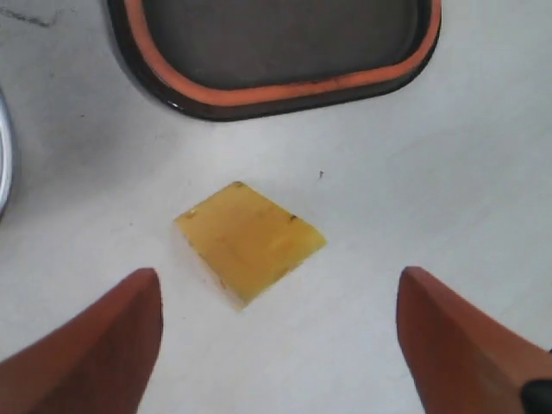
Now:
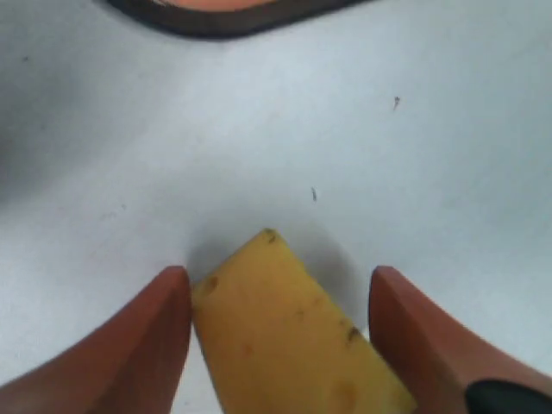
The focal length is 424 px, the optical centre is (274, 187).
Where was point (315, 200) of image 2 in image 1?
hidden
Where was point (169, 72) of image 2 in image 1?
[176, 137]
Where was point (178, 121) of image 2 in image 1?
[177, 169]
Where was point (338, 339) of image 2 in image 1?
on the gripper
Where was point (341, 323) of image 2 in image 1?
on the gripper
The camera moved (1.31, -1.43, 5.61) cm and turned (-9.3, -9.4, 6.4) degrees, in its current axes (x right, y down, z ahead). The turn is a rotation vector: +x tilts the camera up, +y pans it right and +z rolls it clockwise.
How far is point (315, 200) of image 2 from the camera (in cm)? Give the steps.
Same point in image 1: hidden, so can't triangulate
Depth ≈ 12.7 cm
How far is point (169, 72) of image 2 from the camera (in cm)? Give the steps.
Same point in image 1: (176, 137)
Lens distortion: small
With the camera's turn undone = (176, 137) rotated by (9.3, 9.4, -6.4) degrees = (237, 75)
Parallax in x = 237 − 169 = 68 px
Pixels from centre = 237 − 274 = -37 px
Depth = (focal length × move right − pixels from centre × move ahead) / parallax = (424 × 1.31 − (-37) × 5.61) / 68 = (555.44 − (-207.57)) / 68 = 763.01 / 68 = 11.2 cm
